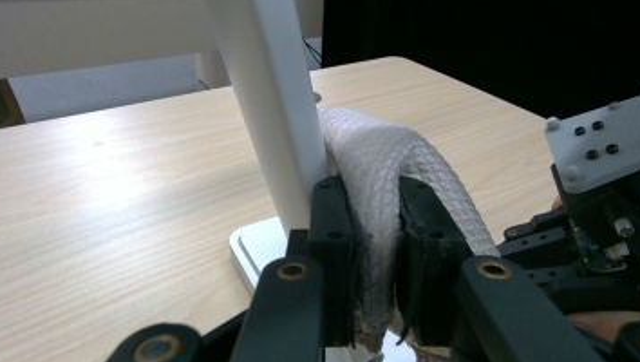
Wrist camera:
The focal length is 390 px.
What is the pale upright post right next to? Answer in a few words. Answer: the cloth in the gripper
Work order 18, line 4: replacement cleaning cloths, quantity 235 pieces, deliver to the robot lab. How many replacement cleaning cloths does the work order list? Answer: The work order lists 235 pieces.
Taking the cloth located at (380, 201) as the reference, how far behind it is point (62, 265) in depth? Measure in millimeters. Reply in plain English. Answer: Roughly 198 mm.
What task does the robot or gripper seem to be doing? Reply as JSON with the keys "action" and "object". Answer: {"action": "gripping, perhaps to wipe", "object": "cloth"}
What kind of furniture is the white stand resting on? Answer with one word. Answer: Table
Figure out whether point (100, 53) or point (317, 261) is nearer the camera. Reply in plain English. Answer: Point (317, 261).
